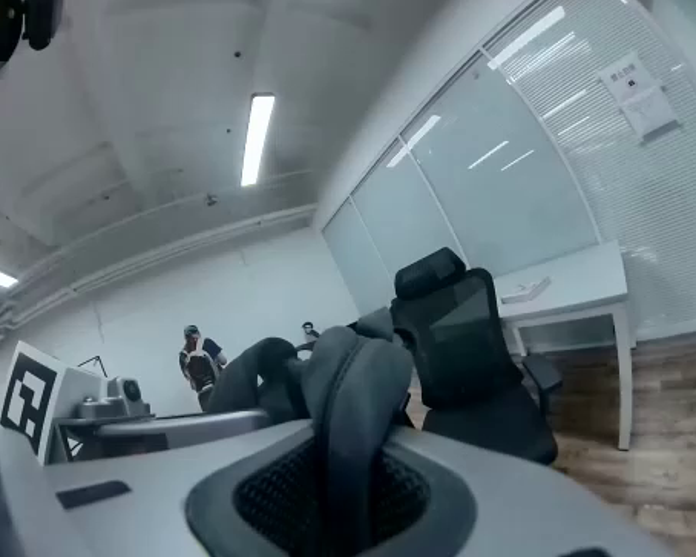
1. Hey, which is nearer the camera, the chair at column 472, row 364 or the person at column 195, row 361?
The chair
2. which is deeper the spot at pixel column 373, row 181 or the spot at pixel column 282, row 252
The spot at pixel column 282, row 252
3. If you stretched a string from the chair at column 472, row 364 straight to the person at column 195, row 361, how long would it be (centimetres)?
Roughly 224 centimetres
